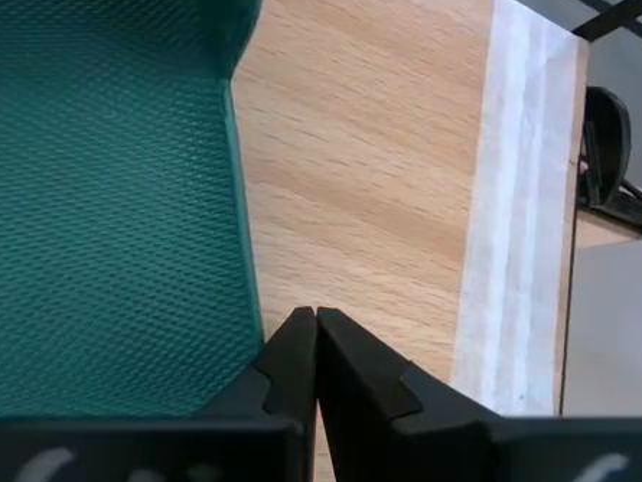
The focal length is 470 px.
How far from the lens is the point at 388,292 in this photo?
137mm

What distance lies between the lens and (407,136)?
147 mm

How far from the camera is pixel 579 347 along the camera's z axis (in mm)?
283

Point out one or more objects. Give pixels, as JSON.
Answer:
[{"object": "shelf", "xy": [387, 185]}]

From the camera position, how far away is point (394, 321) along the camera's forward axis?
0.14 metres

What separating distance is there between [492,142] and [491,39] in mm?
37

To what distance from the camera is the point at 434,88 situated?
0.505 feet

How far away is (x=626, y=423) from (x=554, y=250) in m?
0.14

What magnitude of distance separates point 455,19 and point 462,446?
15.4cm

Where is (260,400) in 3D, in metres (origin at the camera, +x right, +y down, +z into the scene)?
(-0.008, 0.021, 0.062)

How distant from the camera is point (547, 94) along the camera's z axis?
0.575 ft

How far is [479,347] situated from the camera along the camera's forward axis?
0.15 m

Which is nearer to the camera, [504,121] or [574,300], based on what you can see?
[504,121]

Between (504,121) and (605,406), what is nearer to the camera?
(504,121)

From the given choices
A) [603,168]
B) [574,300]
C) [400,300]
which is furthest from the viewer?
[603,168]

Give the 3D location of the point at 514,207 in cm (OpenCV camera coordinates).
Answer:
(6.3, -1.1, 16.1)

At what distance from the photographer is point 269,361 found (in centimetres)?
7.4
